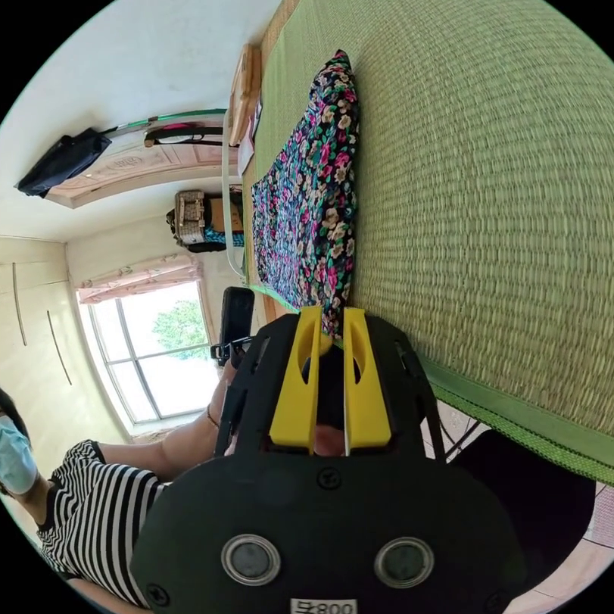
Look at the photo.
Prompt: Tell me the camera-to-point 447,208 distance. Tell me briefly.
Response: The depth is 85 millimeters.

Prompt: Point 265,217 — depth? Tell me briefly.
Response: 352 millimeters, roughly.

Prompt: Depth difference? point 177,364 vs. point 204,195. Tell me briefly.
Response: Something like 863 millimeters.

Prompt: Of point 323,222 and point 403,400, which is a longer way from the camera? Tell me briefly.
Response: point 323,222

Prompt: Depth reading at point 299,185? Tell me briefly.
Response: 183 millimeters or so.

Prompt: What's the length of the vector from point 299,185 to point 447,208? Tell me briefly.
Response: roughly 140 millimeters

